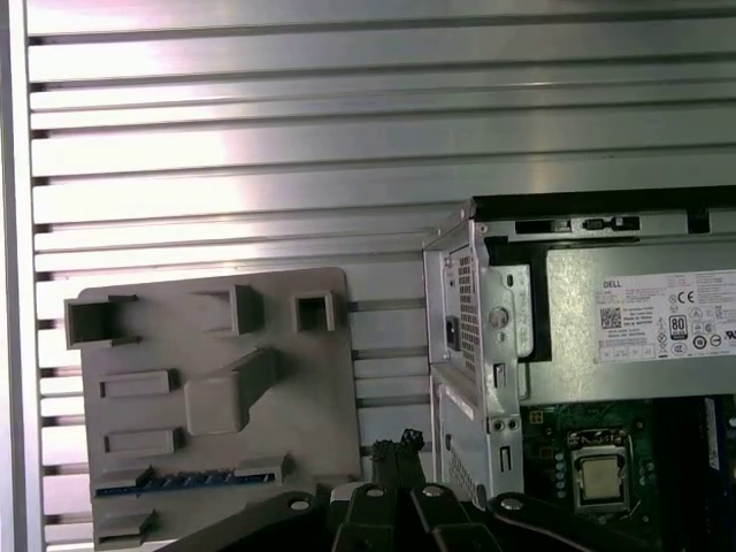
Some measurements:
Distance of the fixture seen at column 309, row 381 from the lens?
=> 36.9 cm
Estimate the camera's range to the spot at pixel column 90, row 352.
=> 36.6 cm
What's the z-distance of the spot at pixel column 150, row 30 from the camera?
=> 38.4 cm
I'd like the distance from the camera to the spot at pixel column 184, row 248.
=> 37.6 cm
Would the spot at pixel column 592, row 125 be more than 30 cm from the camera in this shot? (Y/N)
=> Y
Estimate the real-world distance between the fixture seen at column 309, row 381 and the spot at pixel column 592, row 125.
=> 32.1 cm
